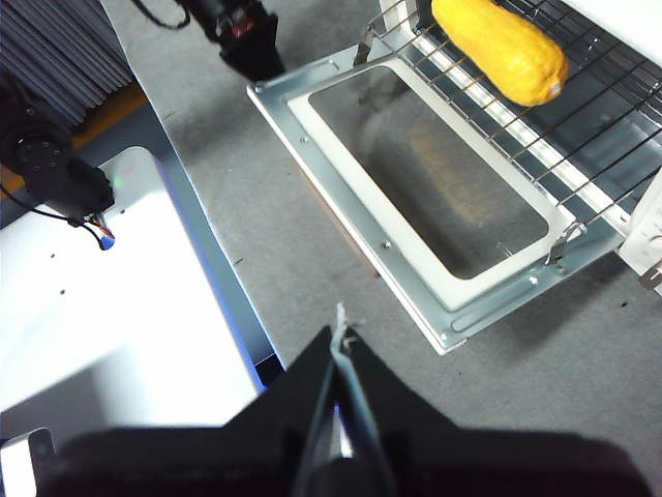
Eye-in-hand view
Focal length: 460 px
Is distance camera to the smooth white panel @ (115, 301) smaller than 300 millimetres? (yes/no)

No

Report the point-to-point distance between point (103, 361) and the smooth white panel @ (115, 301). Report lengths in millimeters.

Approximately 59 millimetres

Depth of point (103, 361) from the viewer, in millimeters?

Approximately 447 millimetres

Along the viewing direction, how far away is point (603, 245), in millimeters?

Approximately 332 millimetres

